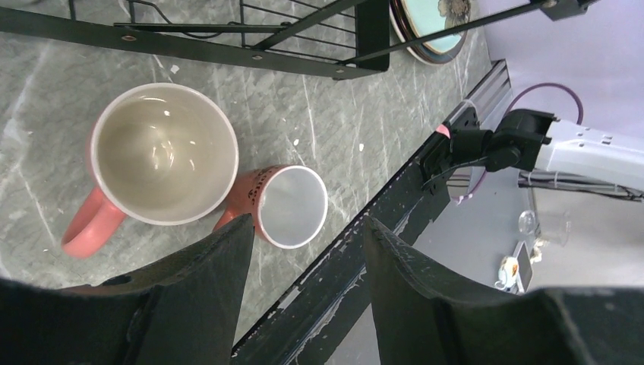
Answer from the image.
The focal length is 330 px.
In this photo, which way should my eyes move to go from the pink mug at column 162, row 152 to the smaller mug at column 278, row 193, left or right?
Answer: right
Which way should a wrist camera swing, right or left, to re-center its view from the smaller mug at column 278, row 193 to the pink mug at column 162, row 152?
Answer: left
